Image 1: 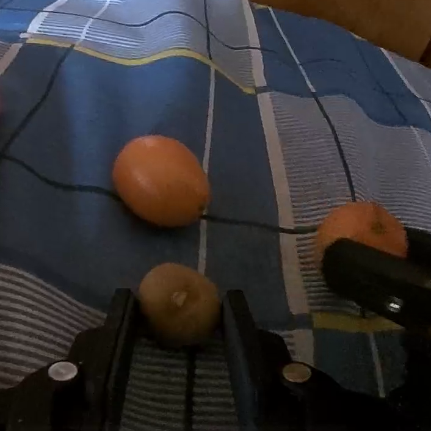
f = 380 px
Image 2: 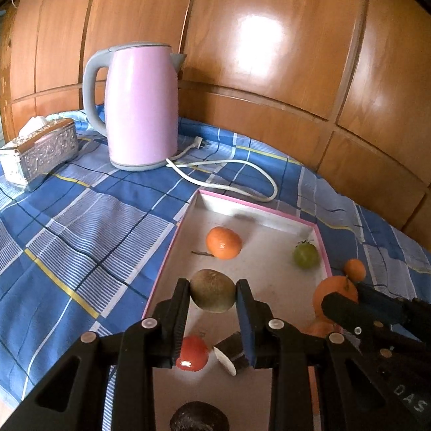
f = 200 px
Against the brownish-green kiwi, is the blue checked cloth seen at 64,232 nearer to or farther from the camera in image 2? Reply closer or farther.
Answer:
farther
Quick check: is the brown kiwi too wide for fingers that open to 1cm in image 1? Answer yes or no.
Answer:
yes
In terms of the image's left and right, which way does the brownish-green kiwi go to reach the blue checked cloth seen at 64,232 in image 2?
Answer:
left
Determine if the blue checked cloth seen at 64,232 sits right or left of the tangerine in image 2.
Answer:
left
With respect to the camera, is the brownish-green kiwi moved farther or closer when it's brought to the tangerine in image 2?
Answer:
farther
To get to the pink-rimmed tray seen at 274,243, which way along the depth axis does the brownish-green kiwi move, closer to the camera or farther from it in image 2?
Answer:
farther
